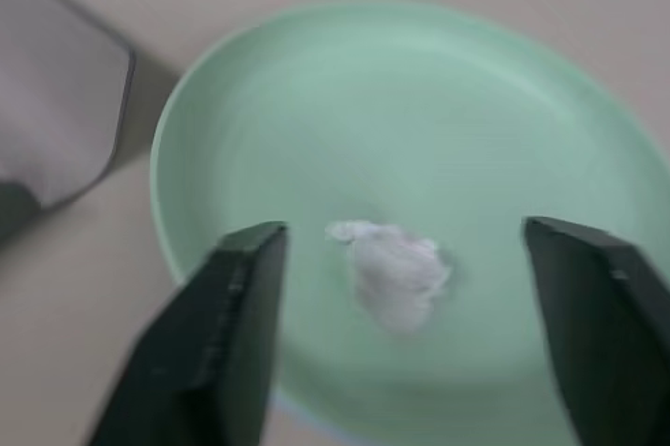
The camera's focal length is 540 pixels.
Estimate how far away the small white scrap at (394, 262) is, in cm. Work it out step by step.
Real size ≈ 3.9 cm
Edge pixels: (376, 224), (423, 324)
Size in the image = √((423 - 376)² + (324 - 224)²) = 110 px
Distance from the camera = focal length × real size / size in the image = 540 × 3.9 / 110 = 19.1 cm
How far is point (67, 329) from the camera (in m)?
0.165
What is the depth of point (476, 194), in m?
0.222
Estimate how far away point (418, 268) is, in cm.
19.2
